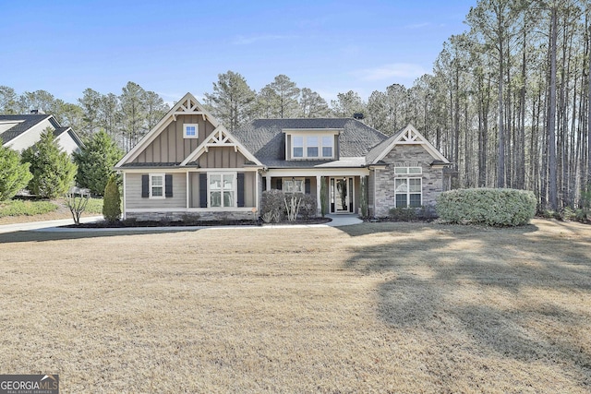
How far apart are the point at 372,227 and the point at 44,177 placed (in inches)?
885

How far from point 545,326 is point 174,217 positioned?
47.0ft

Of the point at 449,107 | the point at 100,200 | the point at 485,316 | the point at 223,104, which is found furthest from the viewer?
the point at 223,104

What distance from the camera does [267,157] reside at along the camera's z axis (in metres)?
17.9

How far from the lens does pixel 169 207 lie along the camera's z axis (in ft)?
49.0

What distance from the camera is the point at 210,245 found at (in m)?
8.48

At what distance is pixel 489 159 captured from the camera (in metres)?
35.1

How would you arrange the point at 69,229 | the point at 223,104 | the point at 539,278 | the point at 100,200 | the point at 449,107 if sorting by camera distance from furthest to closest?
the point at 223,104, the point at 449,107, the point at 100,200, the point at 69,229, the point at 539,278

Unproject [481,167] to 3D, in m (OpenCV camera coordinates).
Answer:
(15.57, -2.47, 25.42)

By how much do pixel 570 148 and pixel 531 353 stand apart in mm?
26395

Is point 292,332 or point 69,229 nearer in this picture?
point 292,332

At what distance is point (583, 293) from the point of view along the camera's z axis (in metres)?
4.63

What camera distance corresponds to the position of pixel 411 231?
1079 cm

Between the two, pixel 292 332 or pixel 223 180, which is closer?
pixel 292 332

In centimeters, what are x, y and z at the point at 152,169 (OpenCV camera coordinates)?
(-692, -134, 1473)

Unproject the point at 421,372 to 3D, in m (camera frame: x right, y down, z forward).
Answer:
(1.12, 1.55, 2.69)

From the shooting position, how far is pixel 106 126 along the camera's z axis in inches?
1559

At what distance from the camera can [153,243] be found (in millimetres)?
9125

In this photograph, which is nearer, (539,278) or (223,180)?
(539,278)

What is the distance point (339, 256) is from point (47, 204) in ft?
68.3

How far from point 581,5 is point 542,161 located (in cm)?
950

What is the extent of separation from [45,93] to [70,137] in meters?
21.0

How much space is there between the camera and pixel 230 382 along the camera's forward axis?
2561 millimetres
